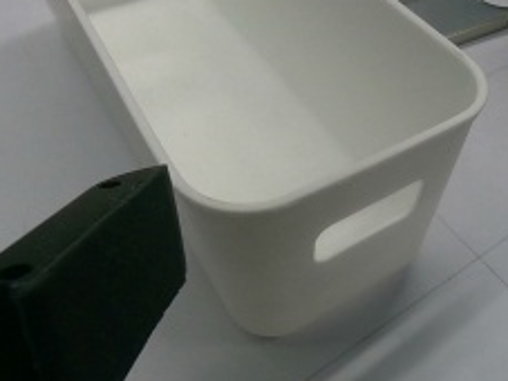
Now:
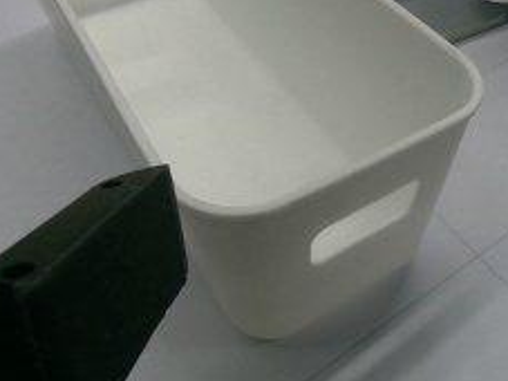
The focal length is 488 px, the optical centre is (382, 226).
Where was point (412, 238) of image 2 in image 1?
[414, 238]
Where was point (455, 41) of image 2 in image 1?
[460, 43]
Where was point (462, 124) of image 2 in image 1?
[466, 125]
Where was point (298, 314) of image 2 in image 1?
[300, 313]
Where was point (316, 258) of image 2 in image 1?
[320, 257]
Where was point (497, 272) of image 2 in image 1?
[498, 273]
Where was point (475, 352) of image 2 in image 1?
[475, 353]
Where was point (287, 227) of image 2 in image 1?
[291, 225]
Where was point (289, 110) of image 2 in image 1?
[293, 110]
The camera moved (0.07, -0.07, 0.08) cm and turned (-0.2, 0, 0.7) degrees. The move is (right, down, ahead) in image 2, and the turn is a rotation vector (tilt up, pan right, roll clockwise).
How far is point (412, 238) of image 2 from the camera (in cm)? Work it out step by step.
Match in image 1: (414, 238)
Lens distortion: small
Corrected for the turn = (414, 238) rotated by (0.2, 0, -0.7) degrees = (414, 236)
Parallax in x = 414 - 412 = 2 px, too small to triangulate
Estimated depth: about 19.2 cm
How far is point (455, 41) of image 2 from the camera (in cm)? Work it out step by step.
Match in image 1: (460, 43)
Lens distortion: small
Corrected for the turn = (460, 43) rotated by (0.2, 0, -0.7) degrees = (458, 40)
Parallax in x = 458 - 455 = 3 px, too small to triangulate
Estimated depth: about 31.9 cm
